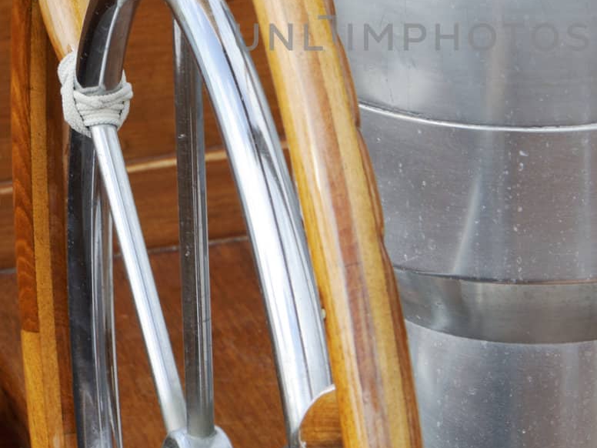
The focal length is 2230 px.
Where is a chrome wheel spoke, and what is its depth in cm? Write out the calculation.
Pixel: (192, 236)
Opposite edges: (174, 22), (203, 436)
Span in the image = sqrt((203 - 174)^2 + (436 - 22)^2) = 415 px
True span: about 19.1 cm
Depth = focal length * true span / span in the image = 2230 * 19.1 / 415 = 102.6 cm
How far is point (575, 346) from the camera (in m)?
1.079
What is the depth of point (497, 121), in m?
1.024
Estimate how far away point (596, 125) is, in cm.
102.1
